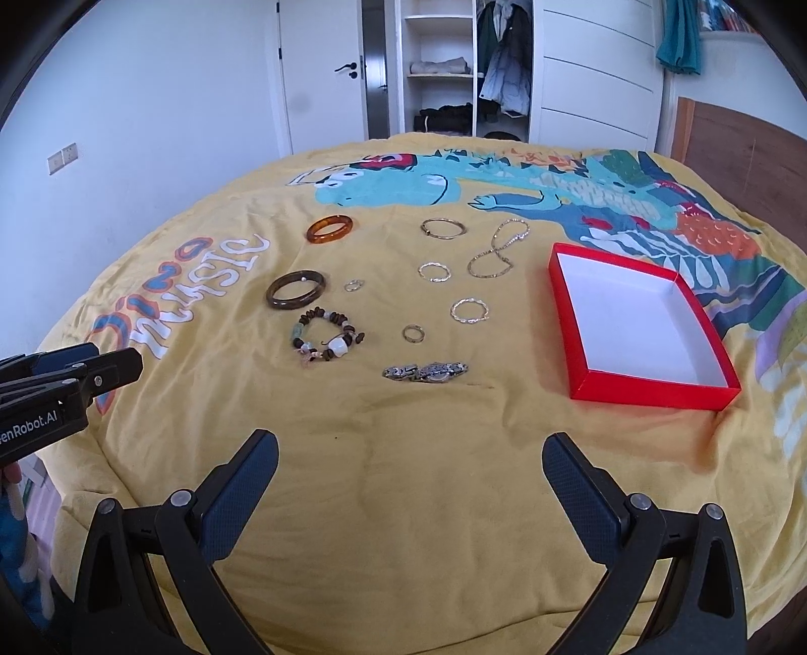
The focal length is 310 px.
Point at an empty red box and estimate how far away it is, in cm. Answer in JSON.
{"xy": [637, 326], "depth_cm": 29.1}
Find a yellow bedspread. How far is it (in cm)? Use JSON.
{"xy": [404, 454], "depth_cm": 20.7}
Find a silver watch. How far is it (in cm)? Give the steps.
Pixel: (425, 372)
Opposite edges: (382, 374), (465, 372)
Size in the image = sqrt((465 - 382)^2 + (374 - 372)^2) = 83 px
Real size ≈ 6.9 cm
Distance = focal length * real size / size in the image = 310 * 6.9 / 83 = 25.8 cm
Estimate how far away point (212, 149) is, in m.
1.39
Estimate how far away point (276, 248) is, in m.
0.43
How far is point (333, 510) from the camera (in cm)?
17.8
